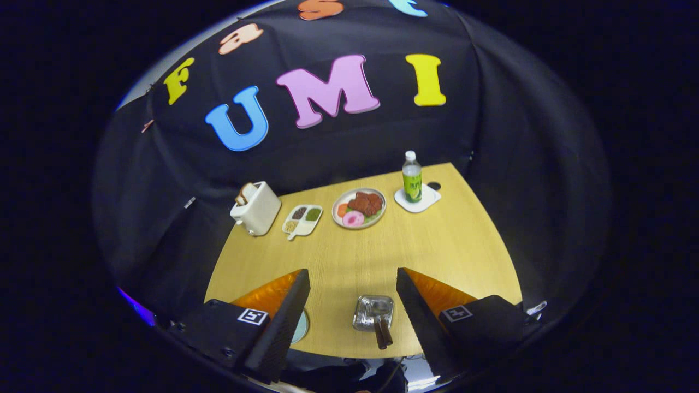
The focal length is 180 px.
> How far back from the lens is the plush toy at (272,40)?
not found
